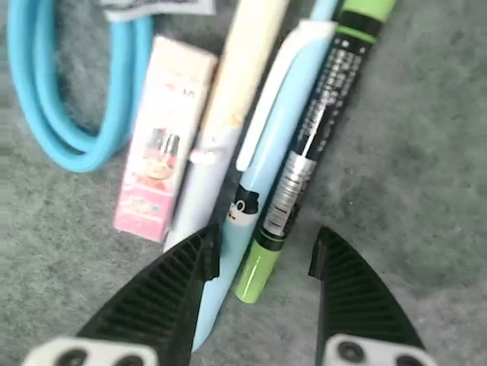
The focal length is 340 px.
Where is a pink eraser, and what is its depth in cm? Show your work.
Position in the image: (160, 171)
Edge pixels: (131, 232), (187, 45)
Apparent size = sqrt((187 - 131)**2 + (232 - 45)**2) = 195 px
Physical size ~ 5.9 cm
Distance from the camera = focal length * physical size / apparent size = 340 * 5.9 / 195 = 10.3 cm
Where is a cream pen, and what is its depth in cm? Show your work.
Position in the image: (228, 91)
Edge pixels: (204, 117), (240, 131)
Apparent size = sqrt((240 - 204)**2 + (131 - 117)**2) = 39 px
Physical size ~ 1.2 cm
Distance from the camera = focal length * physical size / apparent size = 340 * 1.2 / 39 = 10.5 cm
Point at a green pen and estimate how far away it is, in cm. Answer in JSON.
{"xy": [319, 122], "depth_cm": 10.5}
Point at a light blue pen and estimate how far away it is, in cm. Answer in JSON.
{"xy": [262, 171], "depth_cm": 11.1}
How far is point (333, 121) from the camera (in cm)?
10.6
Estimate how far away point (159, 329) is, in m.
0.082
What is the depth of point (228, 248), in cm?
12.4
